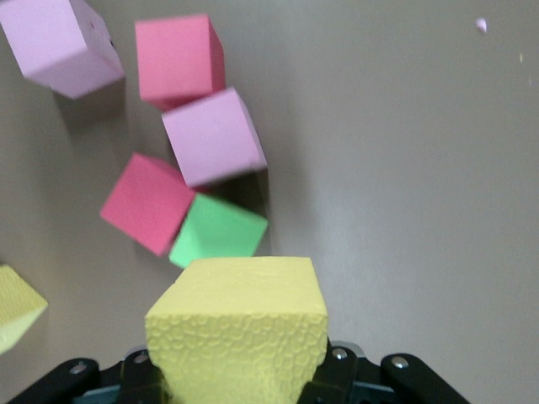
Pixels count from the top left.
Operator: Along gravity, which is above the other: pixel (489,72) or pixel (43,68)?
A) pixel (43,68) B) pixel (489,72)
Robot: A
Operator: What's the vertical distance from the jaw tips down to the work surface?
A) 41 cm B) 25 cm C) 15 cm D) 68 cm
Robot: C
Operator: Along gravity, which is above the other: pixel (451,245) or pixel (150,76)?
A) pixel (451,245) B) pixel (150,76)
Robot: B
